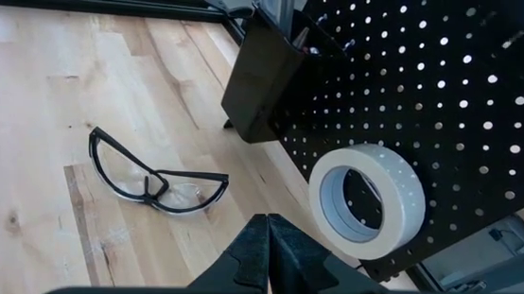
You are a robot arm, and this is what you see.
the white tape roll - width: 4.6 inches.
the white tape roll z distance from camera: 11.8 inches.
